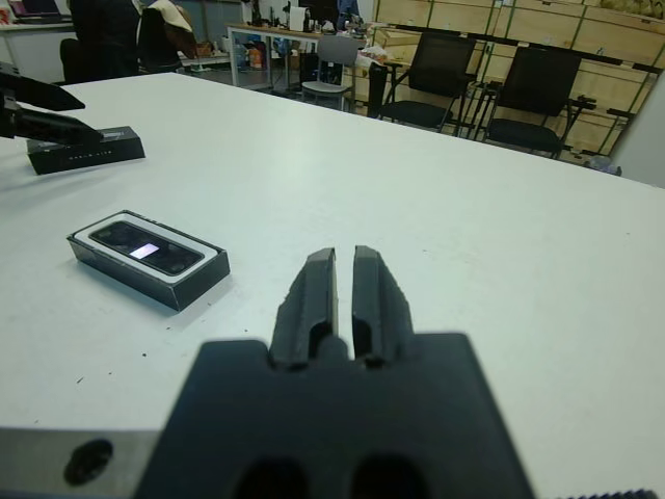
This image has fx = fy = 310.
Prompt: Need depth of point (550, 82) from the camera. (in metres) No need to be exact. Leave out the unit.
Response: 2.0

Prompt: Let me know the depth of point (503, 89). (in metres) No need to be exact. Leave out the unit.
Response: 2.2

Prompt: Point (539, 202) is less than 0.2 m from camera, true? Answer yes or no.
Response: no

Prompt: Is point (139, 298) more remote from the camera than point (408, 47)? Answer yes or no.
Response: no

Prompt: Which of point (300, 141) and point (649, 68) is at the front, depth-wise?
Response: point (300, 141)

